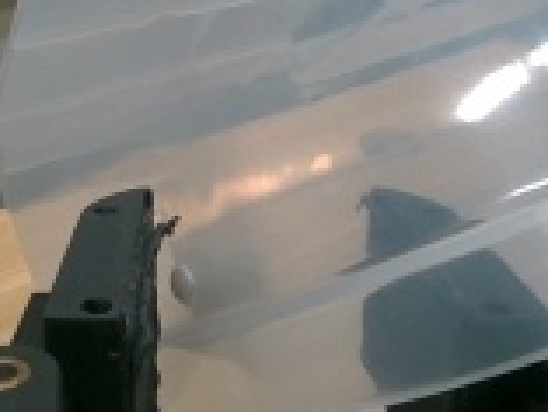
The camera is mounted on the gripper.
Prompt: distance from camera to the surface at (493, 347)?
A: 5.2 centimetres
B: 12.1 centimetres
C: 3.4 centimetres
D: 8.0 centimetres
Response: D

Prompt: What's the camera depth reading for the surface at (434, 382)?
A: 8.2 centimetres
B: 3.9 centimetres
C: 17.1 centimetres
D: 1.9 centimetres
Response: A

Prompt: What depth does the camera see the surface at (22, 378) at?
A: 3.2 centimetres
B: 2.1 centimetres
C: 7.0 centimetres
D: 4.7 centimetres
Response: C

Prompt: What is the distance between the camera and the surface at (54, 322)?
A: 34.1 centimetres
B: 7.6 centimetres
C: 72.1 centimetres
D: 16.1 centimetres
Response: B

